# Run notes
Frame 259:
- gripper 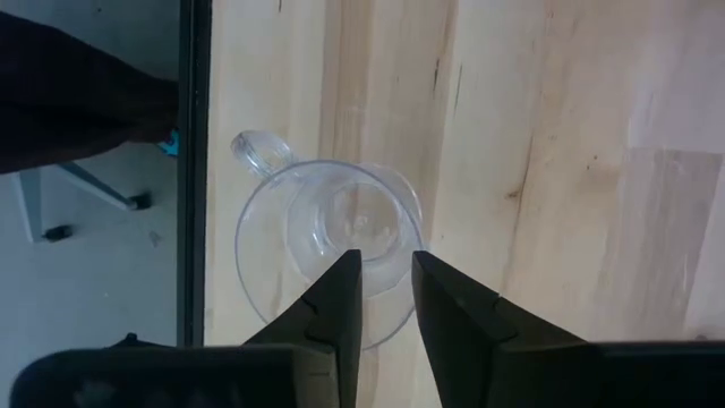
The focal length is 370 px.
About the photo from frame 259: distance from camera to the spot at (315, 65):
0.209 metres
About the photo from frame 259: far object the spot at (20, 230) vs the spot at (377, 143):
The spot at (20, 230)
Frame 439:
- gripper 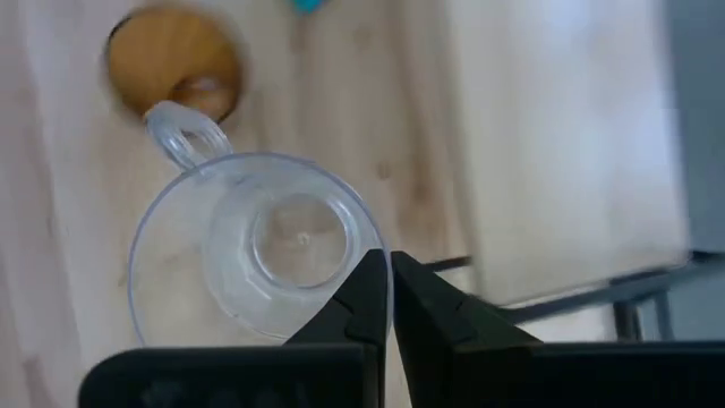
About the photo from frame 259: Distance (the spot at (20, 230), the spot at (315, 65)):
1.506 metres
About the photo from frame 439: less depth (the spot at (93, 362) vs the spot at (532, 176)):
The spot at (532, 176)
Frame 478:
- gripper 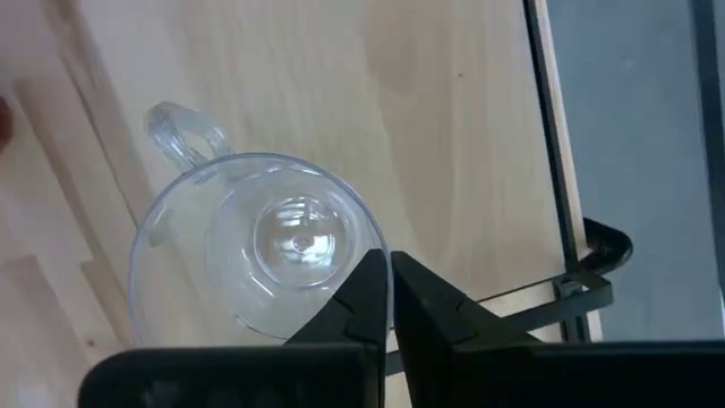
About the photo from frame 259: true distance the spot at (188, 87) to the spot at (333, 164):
0.105 metres
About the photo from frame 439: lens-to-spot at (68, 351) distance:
0.324 metres
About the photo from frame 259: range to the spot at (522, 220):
0.200 metres
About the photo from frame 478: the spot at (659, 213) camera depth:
1.244 metres
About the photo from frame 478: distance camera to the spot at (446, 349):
0.063 metres
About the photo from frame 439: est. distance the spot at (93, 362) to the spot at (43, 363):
0.037 metres
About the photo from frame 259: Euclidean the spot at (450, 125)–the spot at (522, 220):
0.065 metres
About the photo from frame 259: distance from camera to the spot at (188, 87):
0.224 metres
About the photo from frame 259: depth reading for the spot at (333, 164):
0.202 metres
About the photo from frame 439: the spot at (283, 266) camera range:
0.171 metres
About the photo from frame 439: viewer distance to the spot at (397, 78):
0.404 metres
